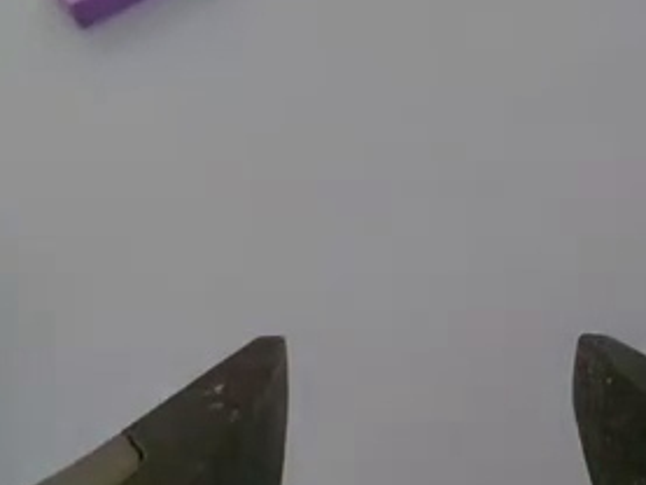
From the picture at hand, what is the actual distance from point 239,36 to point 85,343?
13.6 cm

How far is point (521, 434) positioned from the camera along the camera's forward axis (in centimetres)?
23.4

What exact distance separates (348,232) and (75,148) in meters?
0.11

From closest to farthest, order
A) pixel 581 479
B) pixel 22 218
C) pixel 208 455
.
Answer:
1. pixel 208 455
2. pixel 581 479
3. pixel 22 218

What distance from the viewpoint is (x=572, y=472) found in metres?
0.23

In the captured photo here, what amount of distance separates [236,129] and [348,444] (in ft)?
0.41

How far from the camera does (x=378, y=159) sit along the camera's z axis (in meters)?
0.28

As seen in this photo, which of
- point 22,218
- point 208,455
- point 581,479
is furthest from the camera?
point 22,218

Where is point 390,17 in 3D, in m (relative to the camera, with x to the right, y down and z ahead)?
(0.028, -0.092, 0.309)

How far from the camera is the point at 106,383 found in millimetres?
248

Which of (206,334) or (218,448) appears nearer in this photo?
(218,448)

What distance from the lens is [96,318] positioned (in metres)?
0.26

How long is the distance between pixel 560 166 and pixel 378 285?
83mm

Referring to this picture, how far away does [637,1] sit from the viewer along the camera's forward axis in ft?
1.01

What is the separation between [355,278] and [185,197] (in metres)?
0.07

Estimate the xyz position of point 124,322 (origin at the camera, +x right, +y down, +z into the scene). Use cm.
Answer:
(-6.6, 2.7, 25.6)

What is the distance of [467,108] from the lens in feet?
0.95

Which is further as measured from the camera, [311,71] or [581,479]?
[311,71]

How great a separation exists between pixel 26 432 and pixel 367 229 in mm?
130

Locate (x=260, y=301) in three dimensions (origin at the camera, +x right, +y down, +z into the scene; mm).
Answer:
(-21, 20, 258)

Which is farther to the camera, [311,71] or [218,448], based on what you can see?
[311,71]

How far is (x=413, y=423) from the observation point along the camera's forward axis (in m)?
0.24

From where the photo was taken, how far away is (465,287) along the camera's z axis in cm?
25.6
